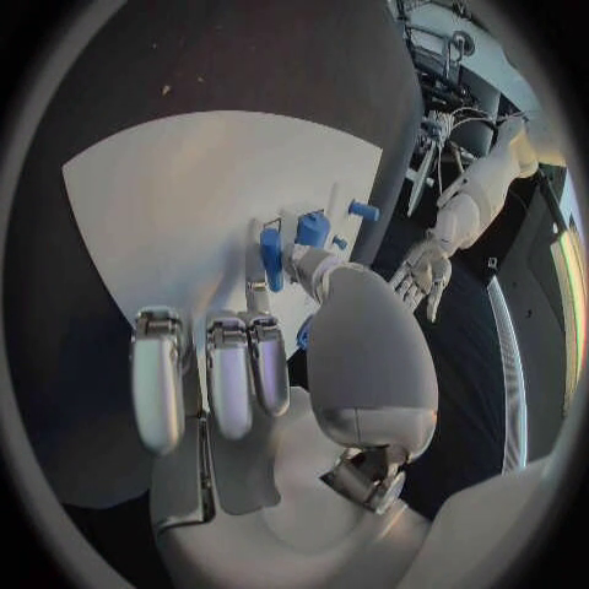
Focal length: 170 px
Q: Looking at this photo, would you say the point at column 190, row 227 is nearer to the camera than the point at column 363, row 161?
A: Yes
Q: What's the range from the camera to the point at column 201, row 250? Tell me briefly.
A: About 4.3 in.
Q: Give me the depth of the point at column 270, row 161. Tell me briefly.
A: Maybe 4.5 in.
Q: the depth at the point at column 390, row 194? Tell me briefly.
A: Somewhere near 17.0 in.
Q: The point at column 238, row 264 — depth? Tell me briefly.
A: About 5.6 in from the camera.
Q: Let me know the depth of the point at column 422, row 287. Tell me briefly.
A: 12.5 in.
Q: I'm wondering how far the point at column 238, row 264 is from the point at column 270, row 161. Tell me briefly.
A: My estimate is 3.0 in.
